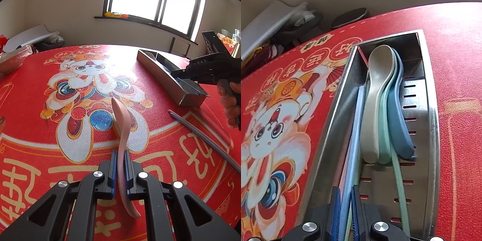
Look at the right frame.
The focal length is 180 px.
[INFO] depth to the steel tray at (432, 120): 11.7 centimeters
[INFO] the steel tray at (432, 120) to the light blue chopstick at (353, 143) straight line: 7.0 centimeters
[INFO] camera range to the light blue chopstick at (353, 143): 15.3 centimeters
